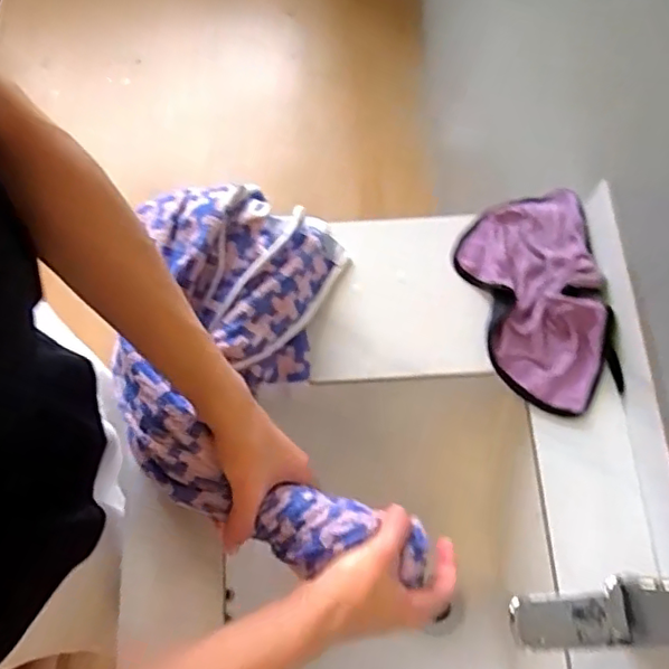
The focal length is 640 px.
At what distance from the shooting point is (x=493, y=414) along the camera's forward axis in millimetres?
637

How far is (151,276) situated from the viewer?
45.9cm

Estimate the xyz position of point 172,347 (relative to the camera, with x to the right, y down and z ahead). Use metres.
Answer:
(-0.122, 0.010, 0.481)

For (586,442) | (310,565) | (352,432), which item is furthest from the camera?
(352,432)

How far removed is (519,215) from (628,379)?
0.670 ft

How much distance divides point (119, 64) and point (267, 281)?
4.913 ft

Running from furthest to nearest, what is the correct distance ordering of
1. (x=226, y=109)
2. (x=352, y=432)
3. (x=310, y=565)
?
(x=226, y=109)
(x=352, y=432)
(x=310, y=565)

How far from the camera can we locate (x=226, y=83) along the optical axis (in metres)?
1.832

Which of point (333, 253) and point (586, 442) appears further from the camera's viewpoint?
point (333, 253)

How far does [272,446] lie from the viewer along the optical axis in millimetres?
515

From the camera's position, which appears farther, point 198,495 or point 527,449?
point 527,449

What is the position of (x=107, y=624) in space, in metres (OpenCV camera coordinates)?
(-0.220, 0.282, 0.617)

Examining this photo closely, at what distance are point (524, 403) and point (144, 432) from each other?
1.169ft

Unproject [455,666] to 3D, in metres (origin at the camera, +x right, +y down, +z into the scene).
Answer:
(0.121, 0.331, 0.633)

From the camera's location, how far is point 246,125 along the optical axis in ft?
6.091

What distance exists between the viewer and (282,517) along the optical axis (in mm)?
510

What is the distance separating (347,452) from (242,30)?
1517 millimetres

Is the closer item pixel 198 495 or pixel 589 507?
pixel 198 495

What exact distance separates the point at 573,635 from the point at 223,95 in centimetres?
172.5

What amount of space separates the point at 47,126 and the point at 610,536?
588 millimetres

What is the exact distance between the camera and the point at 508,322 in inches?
24.88

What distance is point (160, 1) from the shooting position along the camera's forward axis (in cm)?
176.6

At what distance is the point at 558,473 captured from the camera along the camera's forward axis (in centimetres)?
61.7
